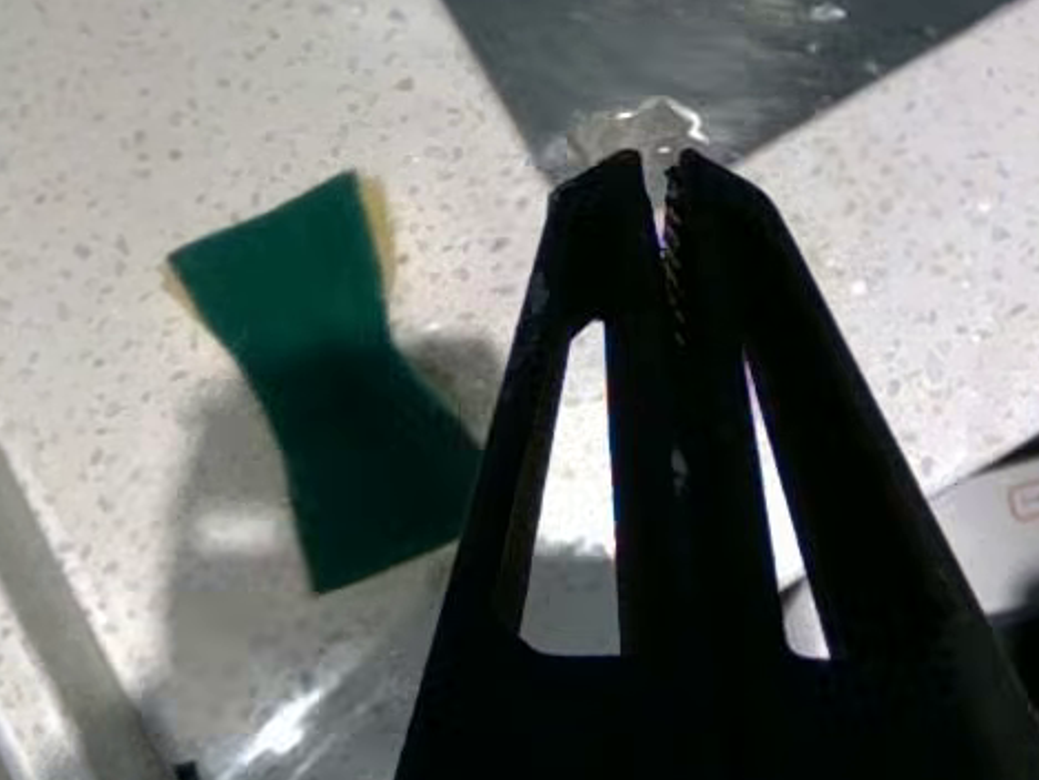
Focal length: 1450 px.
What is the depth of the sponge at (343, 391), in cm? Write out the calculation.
True size ≈ 9.1 cm
Edge pixels: (264, 214), (416, 554)
Size in pixels = √((416 − 264)² + (554 − 214)²) = 372 px
Depth = focal length × true size ÷ size in pixels = 1450 × 9.1 ÷ 372 = 35.5 cm
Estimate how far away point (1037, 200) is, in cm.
37.2
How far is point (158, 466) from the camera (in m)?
0.360
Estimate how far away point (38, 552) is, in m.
0.347
